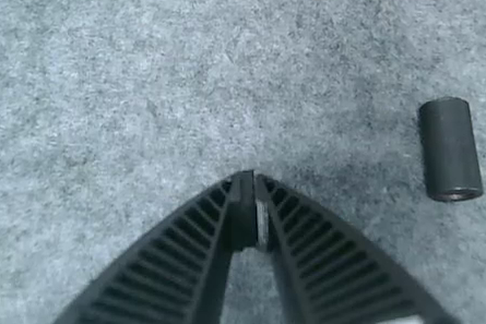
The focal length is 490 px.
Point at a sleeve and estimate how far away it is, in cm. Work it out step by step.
Position in the image: (450, 148)
Endpoints: (441, 98), (456, 201)
Size in pixels = √((456 - 441)² + (201 - 98)²) = 104 px
Actual size ≈ 3.7 cm
Depth = focal length × actual size / size in pixels = 490 × 3.7 / 104 = 17.4 cm
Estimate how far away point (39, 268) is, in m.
0.153
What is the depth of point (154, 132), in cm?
17.6
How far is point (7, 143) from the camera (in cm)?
16.7
